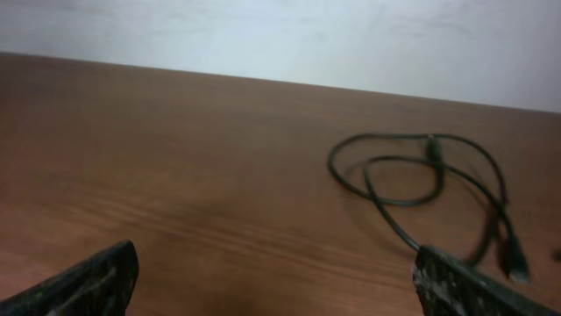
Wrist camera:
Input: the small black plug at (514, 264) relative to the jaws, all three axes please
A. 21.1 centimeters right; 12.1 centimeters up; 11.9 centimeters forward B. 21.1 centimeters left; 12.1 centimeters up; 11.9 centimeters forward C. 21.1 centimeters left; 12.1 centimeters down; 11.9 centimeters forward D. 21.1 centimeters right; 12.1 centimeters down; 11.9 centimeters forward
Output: D. 21.1 centimeters right; 12.1 centimeters down; 11.9 centimeters forward
